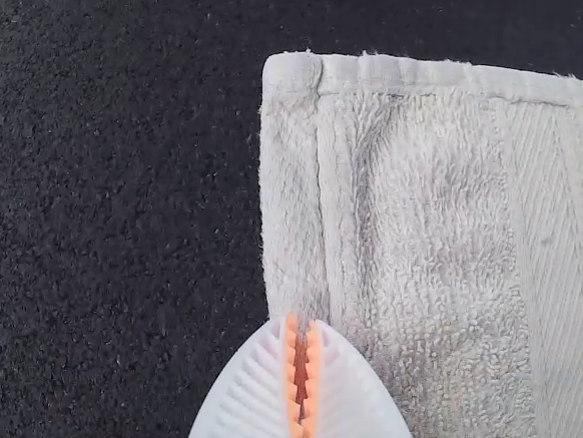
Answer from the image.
Point [146, 354] lies at roughly 4.4 inches from the camera.
The distance from the camera to point [177, 223] is 4.7 inches.
The 3D distance between point [41, 326] and point [177, 223] comes to 1.6 inches.
The depth of point [164, 161] is 4.8 inches.
The distance separating point [164, 161] and point [412, 145] is roughly 2.3 inches.
From the viewpoint of this photo, point [41, 326] is 4.3 inches away.
The distance from the camera to point [117, 348] is 4.4 inches.
Point [74, 309] and point [146, 354] are 0.8 inches apart.
